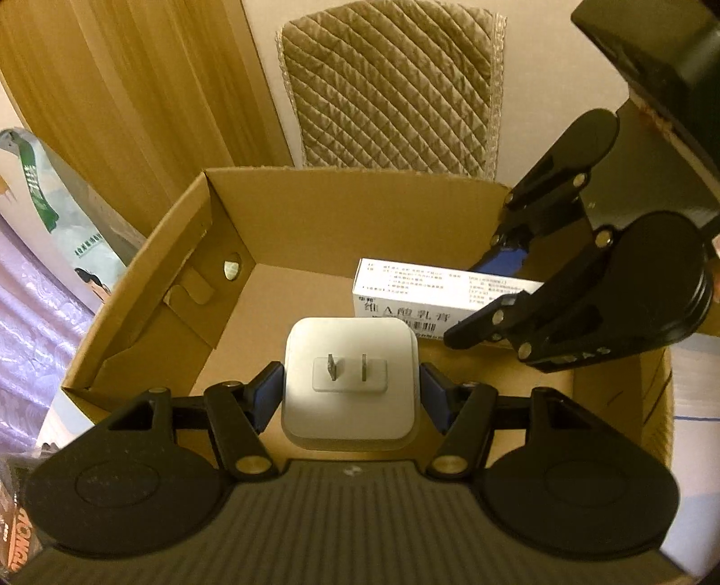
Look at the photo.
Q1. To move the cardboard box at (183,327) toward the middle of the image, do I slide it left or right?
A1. right

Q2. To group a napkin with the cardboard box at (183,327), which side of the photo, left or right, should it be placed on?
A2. left

